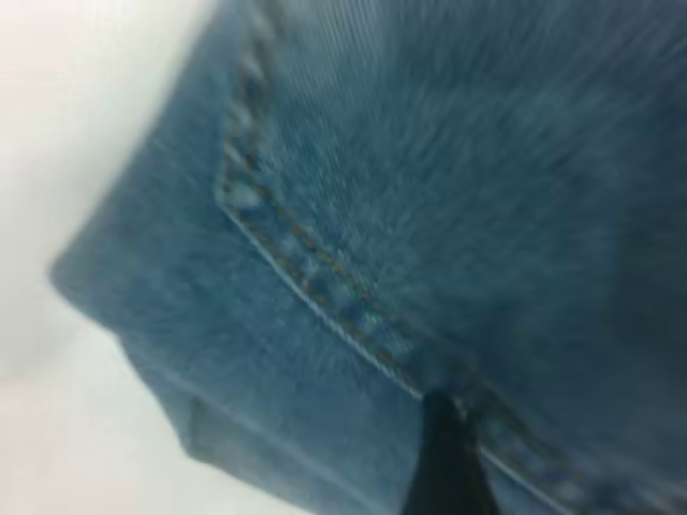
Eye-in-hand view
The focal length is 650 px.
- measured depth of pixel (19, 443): 23.4 centimetres
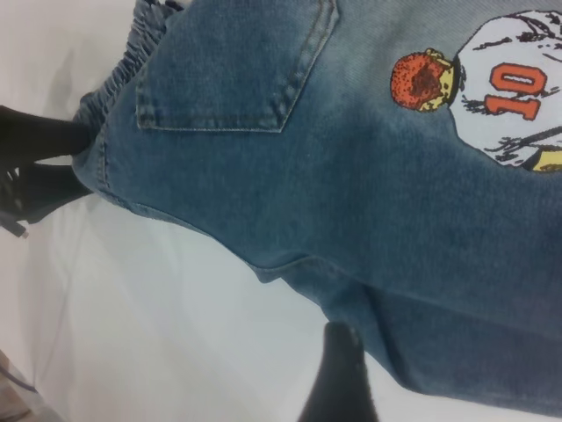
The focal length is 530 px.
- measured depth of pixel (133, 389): 49.4 centimetres
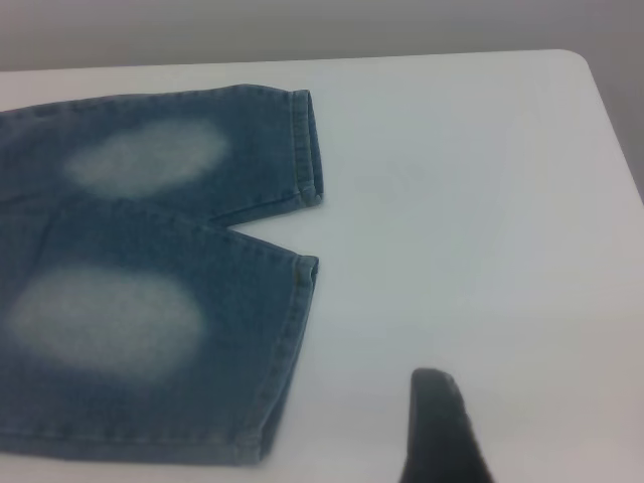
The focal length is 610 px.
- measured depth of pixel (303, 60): 74.5 centimetres
